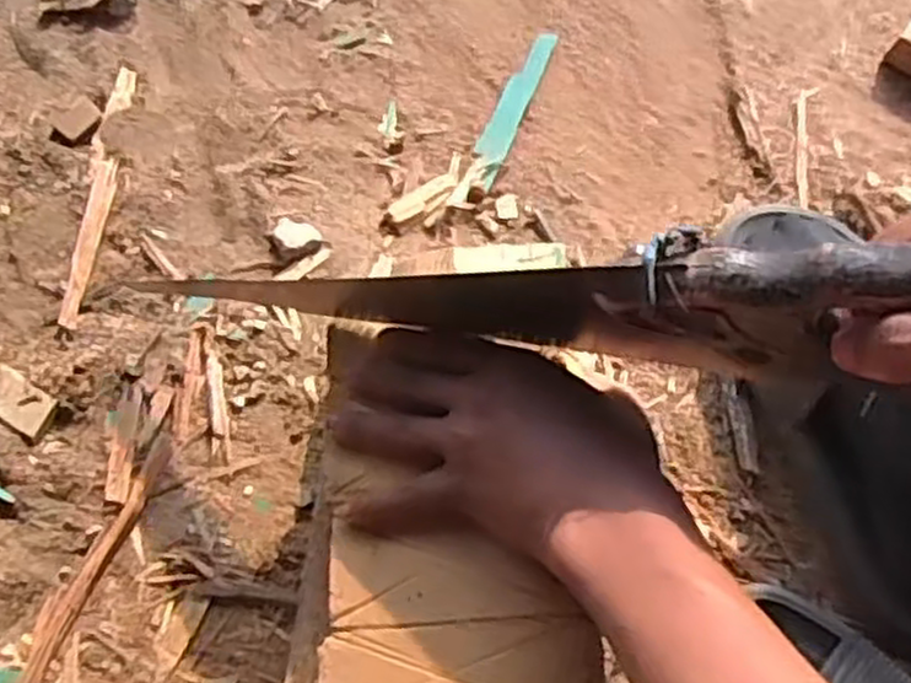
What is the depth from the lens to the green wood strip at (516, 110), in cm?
63.6
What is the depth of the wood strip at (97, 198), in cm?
62.9
